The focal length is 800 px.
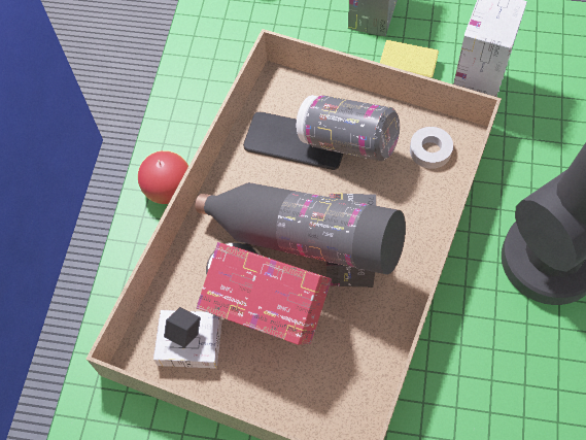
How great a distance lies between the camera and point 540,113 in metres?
1.301

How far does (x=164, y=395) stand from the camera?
106.4cm

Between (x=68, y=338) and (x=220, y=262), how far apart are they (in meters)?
0.935

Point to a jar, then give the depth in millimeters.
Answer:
[348,127], 1177 millimeters

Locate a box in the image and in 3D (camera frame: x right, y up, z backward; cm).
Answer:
(196, 349), at (-13.4, -17.9, -110.1)

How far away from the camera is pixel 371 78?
4.272 ft

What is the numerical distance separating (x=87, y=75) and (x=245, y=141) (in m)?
1.100

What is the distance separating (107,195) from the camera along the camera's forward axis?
2045 mm

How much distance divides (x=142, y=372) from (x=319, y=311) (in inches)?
10.42

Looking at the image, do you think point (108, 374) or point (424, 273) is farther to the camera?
point (424, 273)

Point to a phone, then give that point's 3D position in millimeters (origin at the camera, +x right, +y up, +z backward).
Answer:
(285, 142), at (-11, 124, -1280)

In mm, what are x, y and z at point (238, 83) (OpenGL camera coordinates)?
(-86, 215, -1269)

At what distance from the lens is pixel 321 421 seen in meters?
1.076

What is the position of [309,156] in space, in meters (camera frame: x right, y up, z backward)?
(0.026, 0.101, -1.267)

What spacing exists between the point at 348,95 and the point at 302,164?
154 millimetres

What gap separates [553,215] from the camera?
985 mm

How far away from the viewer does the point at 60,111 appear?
6.012ft

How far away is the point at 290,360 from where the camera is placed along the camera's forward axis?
1119 millimetres

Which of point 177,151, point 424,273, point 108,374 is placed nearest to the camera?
point 108,374
